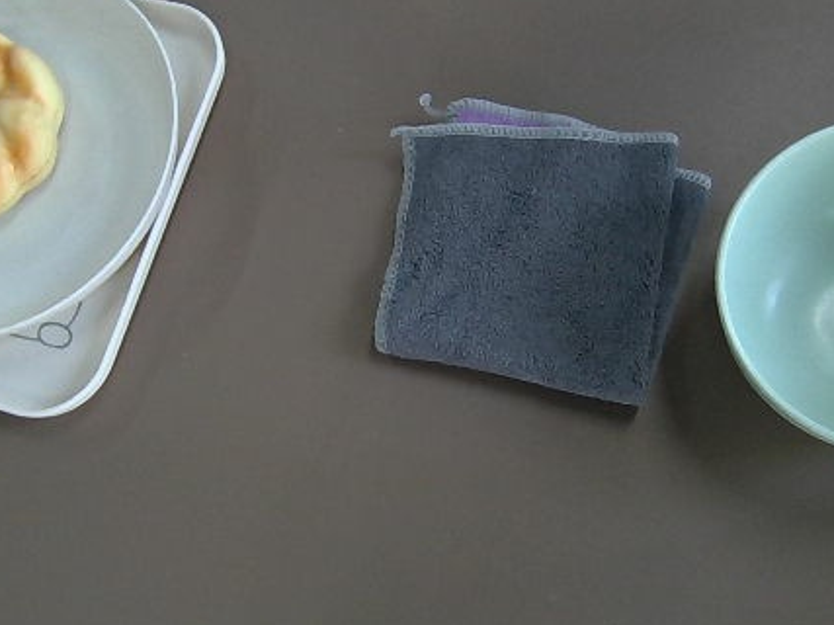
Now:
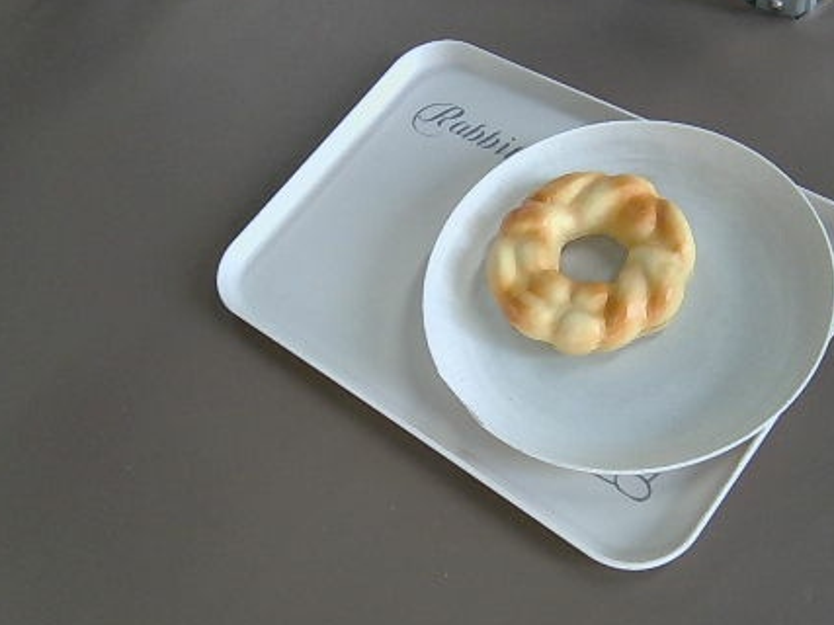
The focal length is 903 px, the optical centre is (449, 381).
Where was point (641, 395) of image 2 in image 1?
[45, 246]
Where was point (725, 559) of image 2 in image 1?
[149, 374]
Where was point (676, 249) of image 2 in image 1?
[28, 94]
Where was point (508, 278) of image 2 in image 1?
out of view
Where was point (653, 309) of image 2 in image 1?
[20, 160]
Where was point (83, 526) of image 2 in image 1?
out of view
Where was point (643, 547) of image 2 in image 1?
[73, 388]
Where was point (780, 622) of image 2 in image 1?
[204, 412]
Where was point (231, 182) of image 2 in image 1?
out of view
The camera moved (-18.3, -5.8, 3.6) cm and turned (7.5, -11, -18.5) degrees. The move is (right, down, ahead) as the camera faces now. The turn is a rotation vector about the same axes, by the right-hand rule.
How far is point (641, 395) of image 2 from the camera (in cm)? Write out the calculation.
In image 1: (45, 246)
Lens distortion: small
With the camera's turn undone = (45, 246) rotated by (-7.5, 11, 18.5) degrees = (281, 283)
Shift in x = 281 − 641 = -360 px
Pixels from centre = 281 − 449 = -168 px
Depth = (focal length × move right − pixels from centre × move ahead) / shift = (903 × (-18.3) − (-168) × 3.6) / (-360) = (-16524.9 − (-604.8)) / (-360) = -15920.1 / (-360) = 44.2 cm
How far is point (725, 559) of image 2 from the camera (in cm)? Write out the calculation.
In image 1: (149, 374)
Lens distortion: small
With the camera's turn undone = (149, 374) rotated by (-7.5, 11, 18.5) degrees = (327, 425)
Shift in x = 327 − 725 = -398 px
Pixels from centre = 327 − 449 = -122 px
Depth = (focal length × move right − pixels from centre × move ahead) / shift = (903 × (-18.3) − (-122) × 3.6) / (-398) = (-16524.9 − (-439.2)) / (-398) = -16085.7 / (-398) = 40.4 cm
